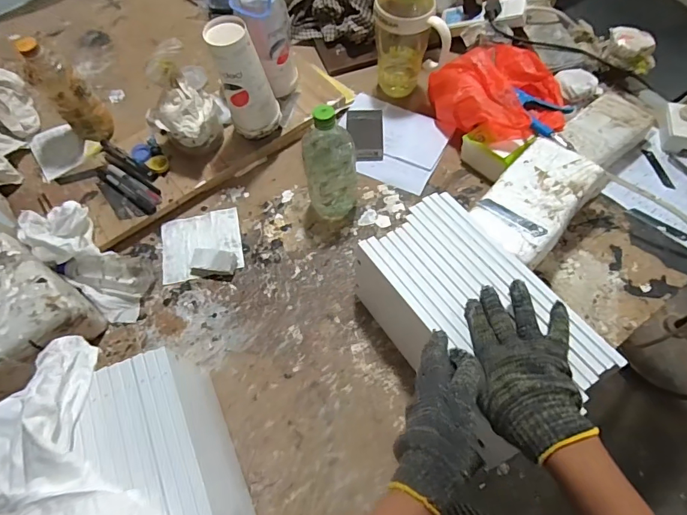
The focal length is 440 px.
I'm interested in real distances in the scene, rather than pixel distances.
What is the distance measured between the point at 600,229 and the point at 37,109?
3.477 ft

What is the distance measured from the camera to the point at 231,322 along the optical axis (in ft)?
2.211

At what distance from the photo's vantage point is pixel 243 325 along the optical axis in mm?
670

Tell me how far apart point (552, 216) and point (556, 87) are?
0.323 metres

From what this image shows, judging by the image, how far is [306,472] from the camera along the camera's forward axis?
569 millimetres

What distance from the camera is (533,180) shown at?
2.124 ft

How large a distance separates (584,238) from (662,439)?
3.219 ft

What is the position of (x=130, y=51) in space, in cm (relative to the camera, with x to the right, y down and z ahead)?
(-45.4, -44.2, 95.7)

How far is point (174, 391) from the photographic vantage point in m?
0.499

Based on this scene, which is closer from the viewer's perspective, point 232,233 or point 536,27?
point 232,233

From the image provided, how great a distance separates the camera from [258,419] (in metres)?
0.602

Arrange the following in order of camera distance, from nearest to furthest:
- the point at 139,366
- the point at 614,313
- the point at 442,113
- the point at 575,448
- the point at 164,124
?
1. the point at 575,448
2. the point at 139,366
3. the point at 614,313
4. the point at 164,124
5. the point at 442,113

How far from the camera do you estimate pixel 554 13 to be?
872 millimetres

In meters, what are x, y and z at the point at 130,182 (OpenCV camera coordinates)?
(-0.357, -0.127, 0.760)

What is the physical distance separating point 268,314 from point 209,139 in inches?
12.68

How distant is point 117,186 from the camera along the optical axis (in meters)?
0.755

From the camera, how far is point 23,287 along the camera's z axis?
0.609 m

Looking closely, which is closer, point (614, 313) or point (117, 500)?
point (117, 500)

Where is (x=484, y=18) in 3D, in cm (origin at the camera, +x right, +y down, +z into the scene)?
(29.0, -49.0, 88.5)

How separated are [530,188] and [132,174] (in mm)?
645

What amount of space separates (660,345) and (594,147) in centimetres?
95.6

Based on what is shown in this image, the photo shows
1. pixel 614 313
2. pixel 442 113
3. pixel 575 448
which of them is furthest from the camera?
pixel 442 113
